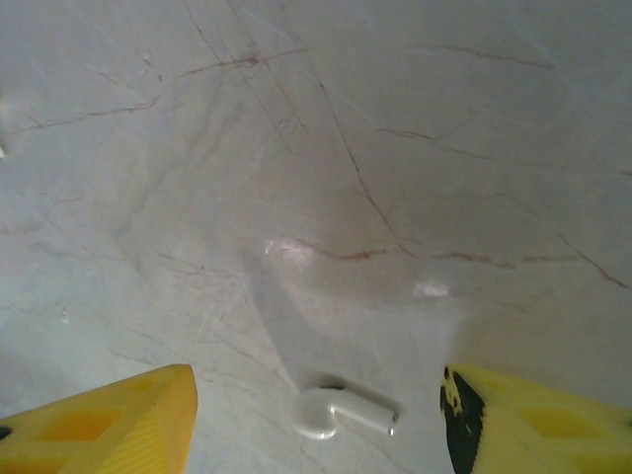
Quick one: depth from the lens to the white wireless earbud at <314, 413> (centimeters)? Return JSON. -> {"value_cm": 12.6}
